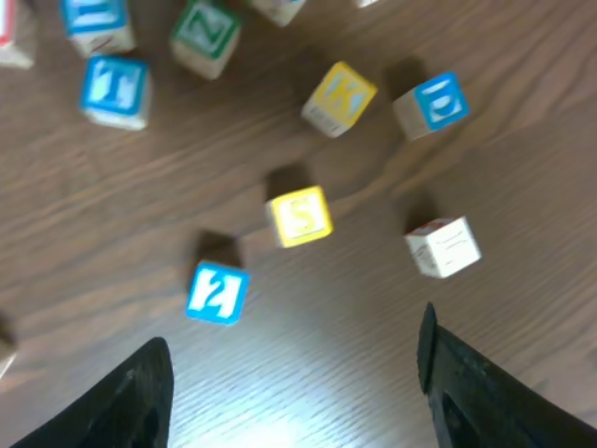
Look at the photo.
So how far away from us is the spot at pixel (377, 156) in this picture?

28.1 centimetres

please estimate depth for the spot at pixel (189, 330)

25.5 centimetres

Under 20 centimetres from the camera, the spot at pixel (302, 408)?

No

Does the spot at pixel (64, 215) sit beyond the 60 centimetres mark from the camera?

No

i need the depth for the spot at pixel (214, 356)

25.8 centimetres

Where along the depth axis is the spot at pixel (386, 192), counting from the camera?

28.3 centimetres

